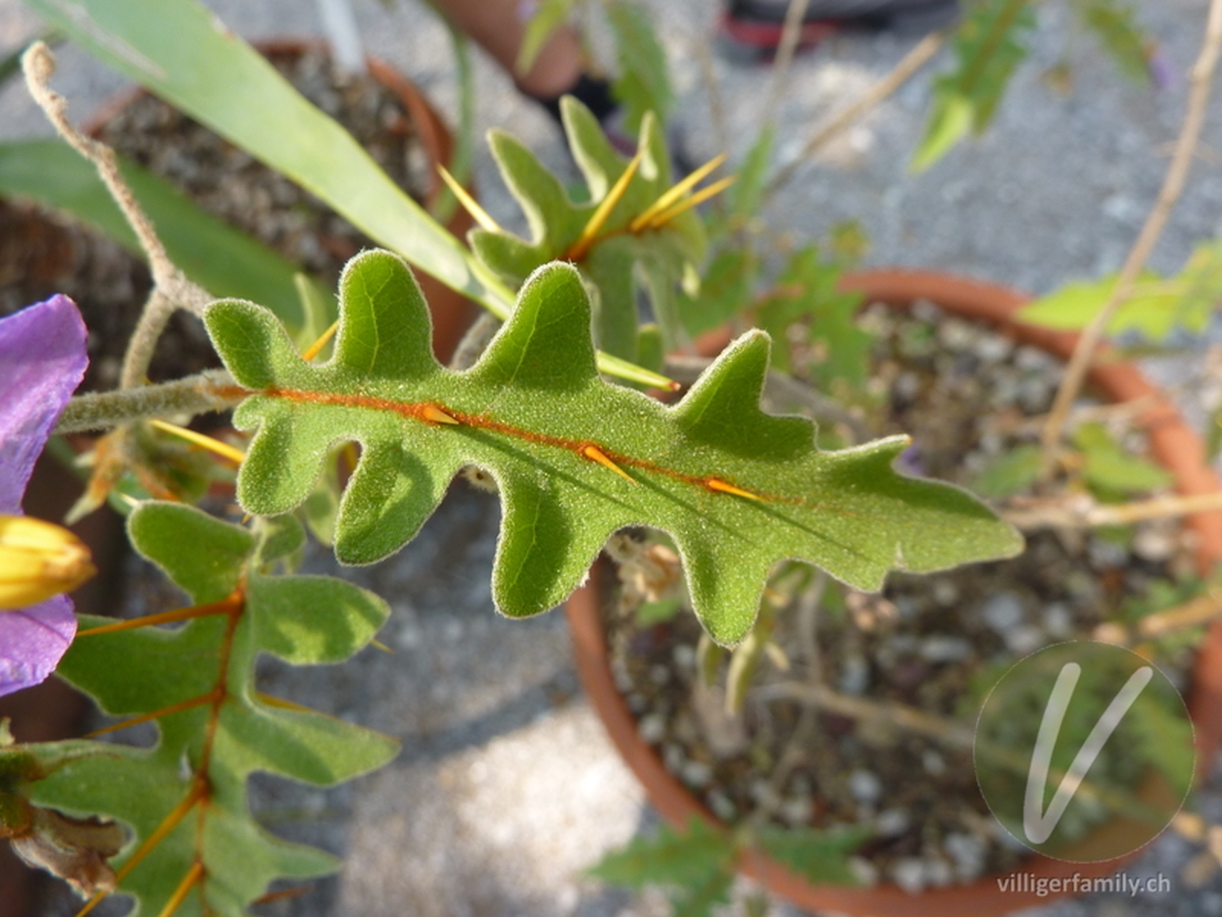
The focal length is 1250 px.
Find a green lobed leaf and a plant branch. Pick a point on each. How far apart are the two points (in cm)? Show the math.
Green lobed leaf: at (553, 460), depth ≈ 14.6 cm
Plant branch: at (135, 216), depth ≈ 16.3 cm
Offset across the image ≈ 6.4 cm
Depth offset = 16.3 − 14.6 = 1.7 cm
Straight-line distance = √(offset across the image² + depth offset²) = √(6.4² + 1.7²) = 6.6 cm
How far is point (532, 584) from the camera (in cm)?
14.4
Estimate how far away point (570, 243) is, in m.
0.179
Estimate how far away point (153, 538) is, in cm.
16.3
